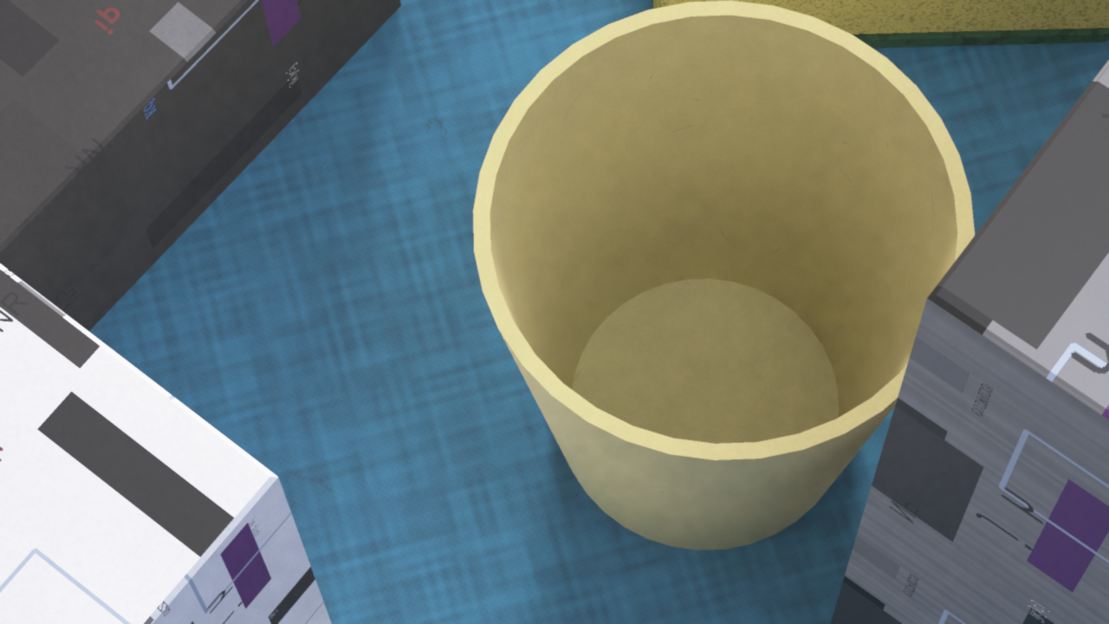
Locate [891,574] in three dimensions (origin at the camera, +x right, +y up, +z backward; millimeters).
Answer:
(57, -44, -454)

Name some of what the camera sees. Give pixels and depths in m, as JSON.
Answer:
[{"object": "cup", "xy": [716, 258], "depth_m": 0.570}]

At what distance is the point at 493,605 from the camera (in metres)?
0.556

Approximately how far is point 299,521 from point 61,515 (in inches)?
6.57

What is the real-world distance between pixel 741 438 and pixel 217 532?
0.190 meters

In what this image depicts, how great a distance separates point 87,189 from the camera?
21.04 inches

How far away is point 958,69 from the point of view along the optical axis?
60.0cm

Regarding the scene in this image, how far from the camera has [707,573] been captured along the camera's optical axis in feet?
1.829

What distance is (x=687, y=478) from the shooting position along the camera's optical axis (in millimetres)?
483

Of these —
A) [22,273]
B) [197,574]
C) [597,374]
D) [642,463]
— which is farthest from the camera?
[597,374]

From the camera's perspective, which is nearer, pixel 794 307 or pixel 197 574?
pixel 197 574

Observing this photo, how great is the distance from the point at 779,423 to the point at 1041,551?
0.169 meters

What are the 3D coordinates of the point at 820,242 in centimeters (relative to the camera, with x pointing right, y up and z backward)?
(5.4, 1.4, -54.6)

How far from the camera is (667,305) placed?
0.575 metres

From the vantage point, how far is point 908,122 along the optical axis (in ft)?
1.611

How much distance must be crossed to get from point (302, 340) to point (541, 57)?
3.34 inches

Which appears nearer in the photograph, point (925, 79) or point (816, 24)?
point (816, 24)

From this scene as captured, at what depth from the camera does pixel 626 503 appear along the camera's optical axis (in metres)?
0.530
